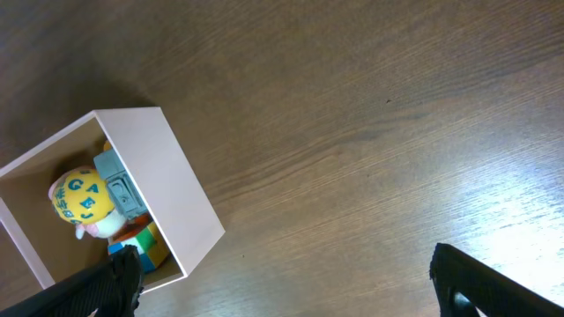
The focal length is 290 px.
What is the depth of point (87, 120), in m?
0.279
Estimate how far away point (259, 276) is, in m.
0.388
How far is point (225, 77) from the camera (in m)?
0.345
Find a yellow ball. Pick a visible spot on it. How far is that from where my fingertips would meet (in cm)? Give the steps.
Where the fingertips would meet: pixel (278, 262), depth ≈ 9.5 cm
Yellow ball: pixel (81, 201), depth ≈ 31.9 cm
Forward = object depth - fingertip depth = 31.9 - 9.5 = 22.4 cm
Right of the fingertips ≈ -22.2 cm
Down from the fingertips ≈ 1.4 cm
Distance = sqrt(forward^2 + right^2 + down^2) = sqrt(22.4^2 + (-22.2)^2 + 1.4^2) = 31.6 cm
